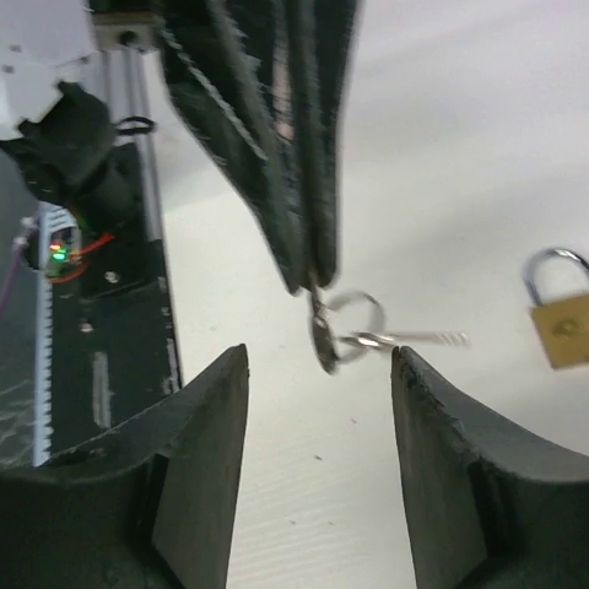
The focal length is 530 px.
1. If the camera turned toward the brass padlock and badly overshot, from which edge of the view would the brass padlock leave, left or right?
left
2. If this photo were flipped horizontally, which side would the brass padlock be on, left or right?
left
